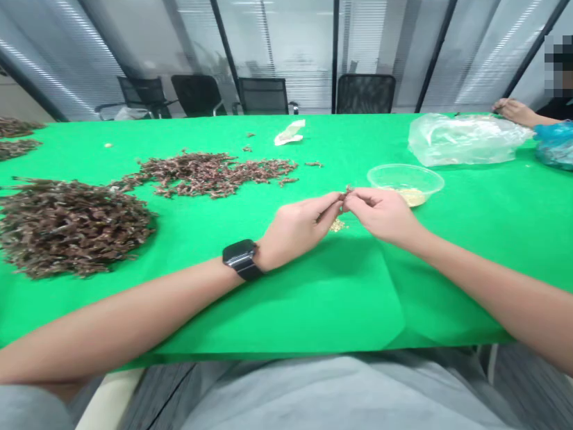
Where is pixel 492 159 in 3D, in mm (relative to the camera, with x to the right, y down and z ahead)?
(551, -194, 491)

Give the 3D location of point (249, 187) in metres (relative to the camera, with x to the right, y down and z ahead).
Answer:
(-0.080, -0.085, 0.510)

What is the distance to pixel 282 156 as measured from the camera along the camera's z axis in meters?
0.643

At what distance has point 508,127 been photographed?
1.420 ft

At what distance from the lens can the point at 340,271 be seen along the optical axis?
0.968 feet

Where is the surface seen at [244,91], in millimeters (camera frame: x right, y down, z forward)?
(-398, -1579, 2069)

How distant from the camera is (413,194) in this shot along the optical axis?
0.412 meters

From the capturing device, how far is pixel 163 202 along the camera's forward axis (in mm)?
499

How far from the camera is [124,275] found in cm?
35.4

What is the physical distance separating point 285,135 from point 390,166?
1.504ft

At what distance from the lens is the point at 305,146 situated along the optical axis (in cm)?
69.6

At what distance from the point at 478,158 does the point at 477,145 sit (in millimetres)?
56

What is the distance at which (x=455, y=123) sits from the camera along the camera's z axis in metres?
0.445

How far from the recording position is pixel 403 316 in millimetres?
243
